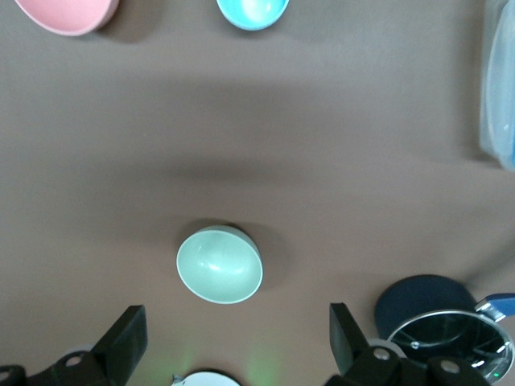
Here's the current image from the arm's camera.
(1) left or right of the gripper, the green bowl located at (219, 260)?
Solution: left
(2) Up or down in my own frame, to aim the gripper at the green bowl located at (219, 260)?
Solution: down
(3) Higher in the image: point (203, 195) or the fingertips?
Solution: point (203, 195)
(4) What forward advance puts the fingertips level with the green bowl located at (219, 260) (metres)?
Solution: 0.352
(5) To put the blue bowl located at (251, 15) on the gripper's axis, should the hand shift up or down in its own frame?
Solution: up
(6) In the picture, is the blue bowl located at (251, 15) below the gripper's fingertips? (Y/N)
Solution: N
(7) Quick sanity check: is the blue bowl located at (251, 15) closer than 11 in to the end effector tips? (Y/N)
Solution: N
